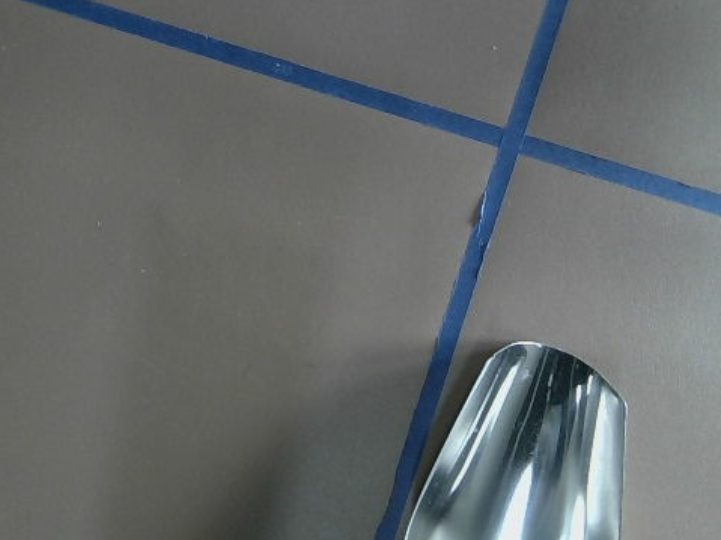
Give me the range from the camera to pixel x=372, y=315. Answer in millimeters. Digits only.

352

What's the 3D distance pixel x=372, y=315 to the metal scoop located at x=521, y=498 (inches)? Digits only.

4

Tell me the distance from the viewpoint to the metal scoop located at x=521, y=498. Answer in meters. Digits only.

0.33

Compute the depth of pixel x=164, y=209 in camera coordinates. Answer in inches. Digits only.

14

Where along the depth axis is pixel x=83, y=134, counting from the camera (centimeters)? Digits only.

35

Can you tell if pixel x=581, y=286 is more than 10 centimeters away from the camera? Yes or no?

Yes

